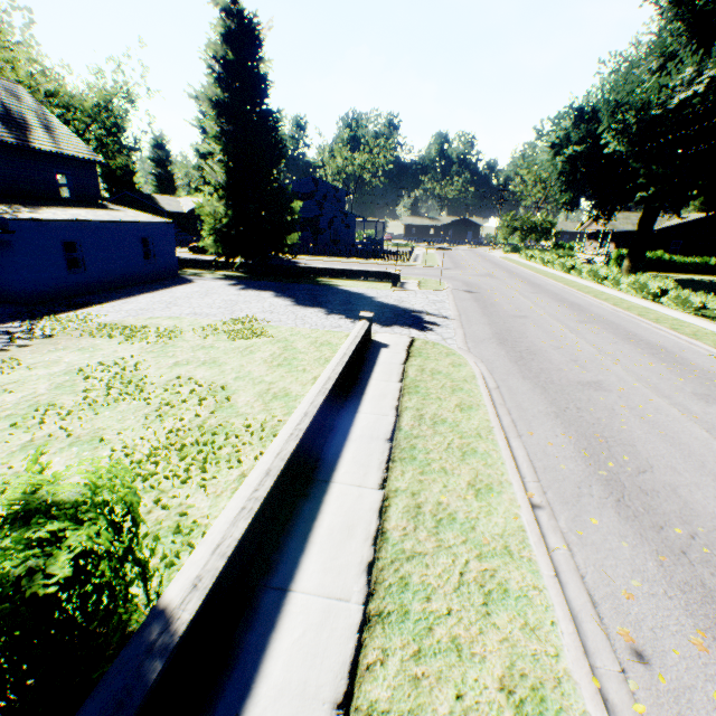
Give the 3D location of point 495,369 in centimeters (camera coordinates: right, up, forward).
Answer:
(402, -34, 1049)

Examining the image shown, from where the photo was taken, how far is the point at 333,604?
3.73 m

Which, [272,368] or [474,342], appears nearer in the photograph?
[272,368]

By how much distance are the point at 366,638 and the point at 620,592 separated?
9.87 ft

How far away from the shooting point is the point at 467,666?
10.7 ft

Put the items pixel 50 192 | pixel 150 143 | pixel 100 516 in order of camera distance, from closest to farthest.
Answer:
pixel 100 516
pixel 50 192
pixel 150 143

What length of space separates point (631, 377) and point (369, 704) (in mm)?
10969

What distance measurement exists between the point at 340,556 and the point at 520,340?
37.4 feet

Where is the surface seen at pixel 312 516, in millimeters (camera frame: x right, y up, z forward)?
(-613, -2140, 4840)

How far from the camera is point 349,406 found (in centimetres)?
779

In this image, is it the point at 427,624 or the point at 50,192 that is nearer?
the point at 427,624

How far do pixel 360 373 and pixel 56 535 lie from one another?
24.3ft

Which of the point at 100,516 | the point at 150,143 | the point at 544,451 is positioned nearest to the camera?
the point at 100,516

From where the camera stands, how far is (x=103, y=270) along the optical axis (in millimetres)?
18984

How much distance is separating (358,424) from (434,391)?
2500 mm

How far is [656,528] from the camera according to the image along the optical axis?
5.02 meters

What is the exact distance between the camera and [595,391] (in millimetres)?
9352

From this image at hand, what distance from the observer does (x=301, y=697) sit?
2990 millimetres

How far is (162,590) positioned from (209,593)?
43.3 inches

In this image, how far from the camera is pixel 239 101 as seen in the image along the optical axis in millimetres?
21453

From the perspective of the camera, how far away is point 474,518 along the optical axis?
4.91 metres

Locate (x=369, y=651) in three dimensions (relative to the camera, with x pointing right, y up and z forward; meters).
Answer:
(0.11, -2.73, 3.33)

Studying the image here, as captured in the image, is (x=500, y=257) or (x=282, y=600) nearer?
(x=282, y=600)
